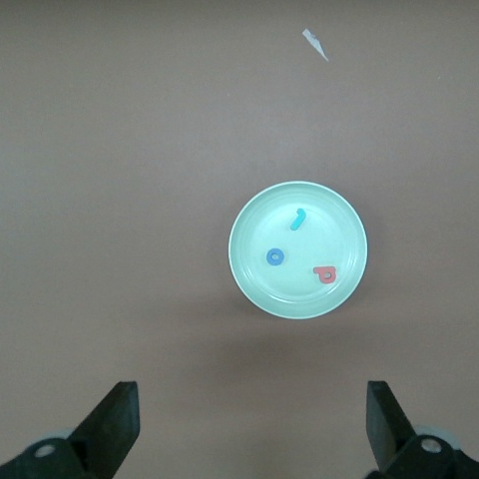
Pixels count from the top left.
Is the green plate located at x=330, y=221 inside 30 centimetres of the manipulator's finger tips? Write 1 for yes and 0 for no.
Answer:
0
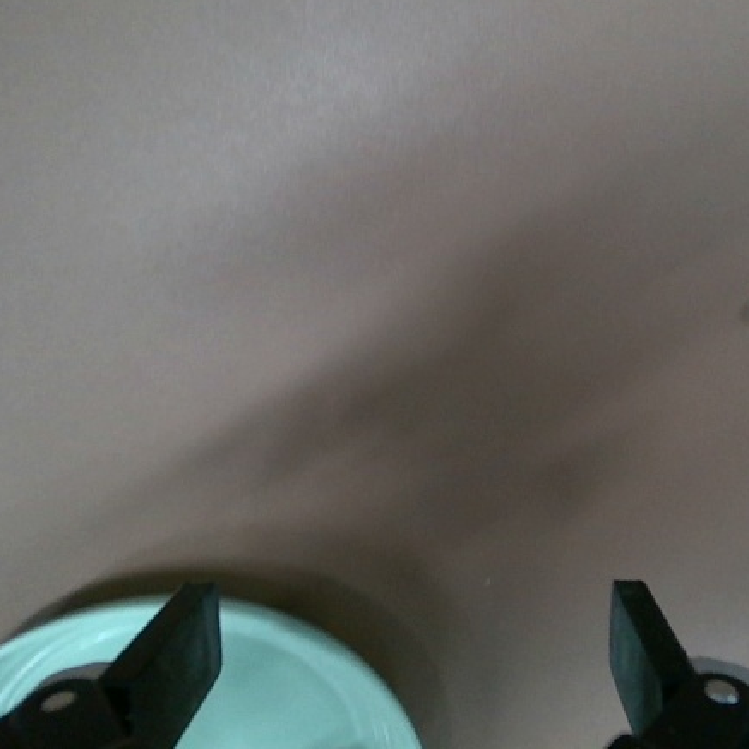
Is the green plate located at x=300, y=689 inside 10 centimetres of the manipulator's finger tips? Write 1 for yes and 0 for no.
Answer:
0
